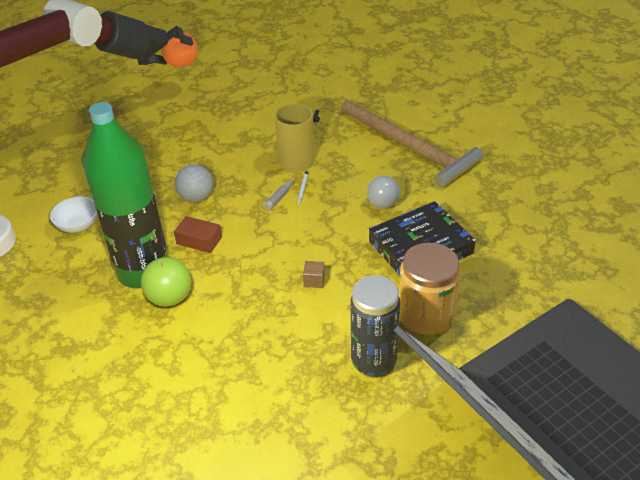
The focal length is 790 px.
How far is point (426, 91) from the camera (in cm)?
163.4
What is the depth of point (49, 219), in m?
1.383
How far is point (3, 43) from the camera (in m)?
1.223
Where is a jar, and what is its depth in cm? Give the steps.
Pixel: (374, 325)
Edge pixels: (351, 325), (398, 325)
Apparent size = 398 − 351 = 47 px
True size ≈ 6.2 cm
Depth = focal length × true size ÷ apparent size = 790 × 6.2 ÷ 47 = 104.2 cm
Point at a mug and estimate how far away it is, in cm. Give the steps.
Pixel: (295, 137)
Edge pixels: (293, 104), (296, 171)
Apparent size = √((296 − 293)² + (171 − 104)²) = 67 px
True size ≈ 12.1 cm
Depth = focal length × true size ÷ apparent size = 790 × 12.1 ÷ 67 = 142.7 cm
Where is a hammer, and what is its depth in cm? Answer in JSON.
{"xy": [417, 145], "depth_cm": 146.7}
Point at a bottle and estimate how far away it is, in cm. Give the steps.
Pixel: (122, 196)
Edge pixels: (94, 203), (151, 186)
Apparent size = √((151 − 94)² + (203 − 186)²) = 59 px
True size ≈ 8.6 cm
Depth = focal length × true size ÷ apparent size = 790 × 8.6 ÷ 59 = 115.2 cm
